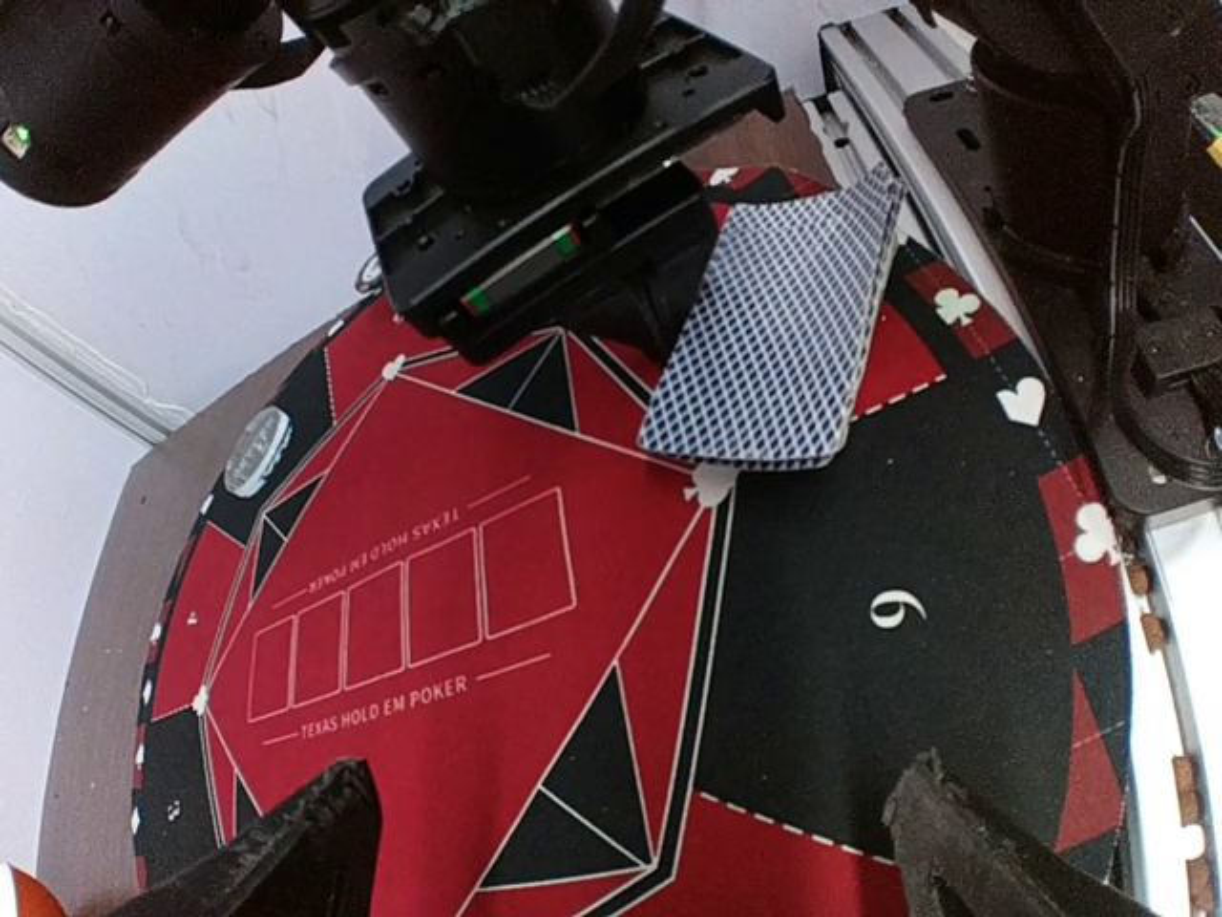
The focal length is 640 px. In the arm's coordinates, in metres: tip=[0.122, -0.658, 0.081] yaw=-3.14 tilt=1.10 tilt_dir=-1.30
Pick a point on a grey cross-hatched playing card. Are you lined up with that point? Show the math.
Grey cross-hatched playing card: pixel (760, 381)
Where the gripper would land, going straight down: (755, 821)
Error right in the picture ≈ 0.020 m
Error up in the picture ≈ 0.107 m
Picture right, in the arm's axes = (cos(yaw), sin(yaw)) = (cos(-3.14), sin(-3.14)) = (-1.000, -0.002)
Picture up, in the arm's axes = (-sin(yaw), cos(yaw)) = (0.002, -1.000)
Move = error right × picture right + error up × picture up = 0.020 × (-1.000, -0.002) + 0.107 × (0.002, -1.000) = (-0.020, -0.107) m
Goal = tip + move = (0.122, -0.658) + (-0.020, -0.107) = (0.102, -0.765) m
Distance to move = √((-0.020)² + (-0.107)²) = 0.109 m
Lined up (within 0.02 m)? 0.109 ≥ 0.02, so no
